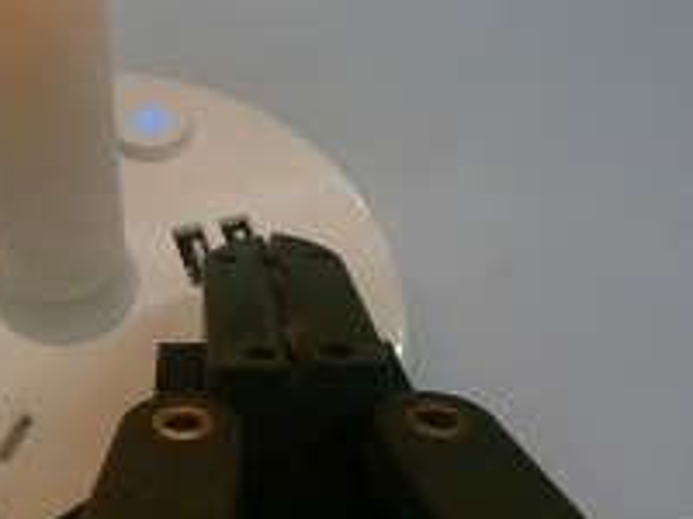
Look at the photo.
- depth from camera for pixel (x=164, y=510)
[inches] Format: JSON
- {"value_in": 2.3}
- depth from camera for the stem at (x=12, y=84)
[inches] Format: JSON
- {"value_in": 3.0}
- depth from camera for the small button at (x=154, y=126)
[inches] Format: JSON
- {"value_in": 5.7}
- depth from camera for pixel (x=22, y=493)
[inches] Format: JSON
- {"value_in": 3.9}
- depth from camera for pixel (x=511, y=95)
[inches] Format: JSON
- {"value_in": 8.6}
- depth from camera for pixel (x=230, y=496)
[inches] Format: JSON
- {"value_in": 2.4}
